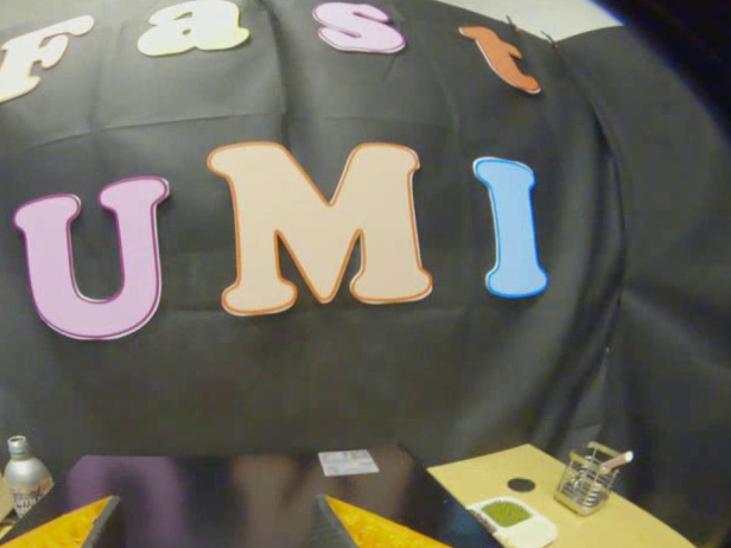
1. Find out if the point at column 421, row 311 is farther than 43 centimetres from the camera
Yes
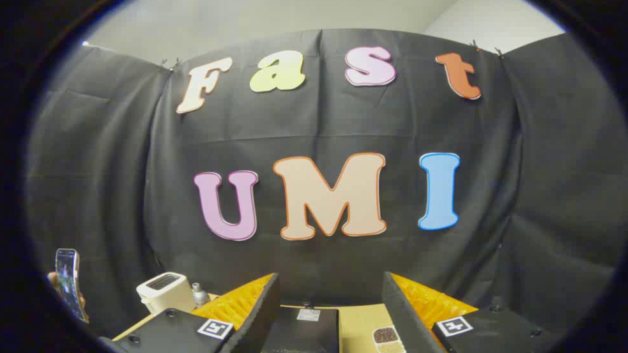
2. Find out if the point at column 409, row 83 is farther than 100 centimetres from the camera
No
